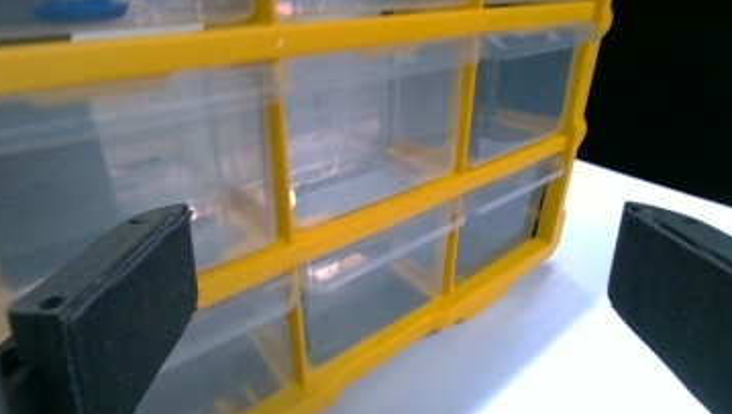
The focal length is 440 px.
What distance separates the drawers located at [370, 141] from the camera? Its depth is about 0.222m.
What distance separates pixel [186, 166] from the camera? Its depth is about 0.163m.
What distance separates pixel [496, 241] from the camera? Its depth is about 0.348m.
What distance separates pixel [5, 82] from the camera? Its depth is about 0.114m.
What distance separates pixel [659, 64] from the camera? Its depth is about 0.933m.
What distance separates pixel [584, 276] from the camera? Its depth is about 0.383m.
